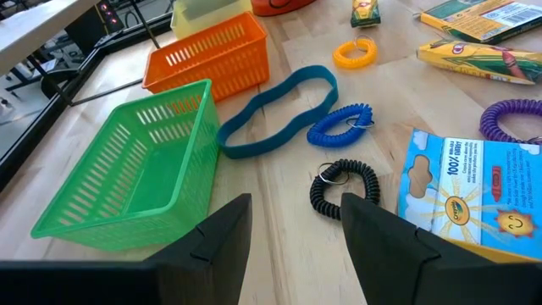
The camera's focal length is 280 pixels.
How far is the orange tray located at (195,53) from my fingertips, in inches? 13.6 inches
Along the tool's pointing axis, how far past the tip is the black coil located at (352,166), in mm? 93 millimetres
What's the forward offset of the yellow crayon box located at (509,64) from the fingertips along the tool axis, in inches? 4.9 inches
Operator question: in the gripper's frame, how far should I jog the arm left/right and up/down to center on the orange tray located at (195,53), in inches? left 4.8 inches; up 2.3 inches
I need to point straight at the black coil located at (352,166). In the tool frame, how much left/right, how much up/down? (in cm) right 4.8 centimetres; down 2.2 centimetres
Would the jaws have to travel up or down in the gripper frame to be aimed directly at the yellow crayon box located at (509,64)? up
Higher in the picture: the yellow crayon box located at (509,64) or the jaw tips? the yellow crayon box located at (509,64)
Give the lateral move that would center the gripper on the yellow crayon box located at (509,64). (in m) right 0.172 metres
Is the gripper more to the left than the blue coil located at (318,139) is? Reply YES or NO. YES
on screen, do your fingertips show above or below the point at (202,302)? above
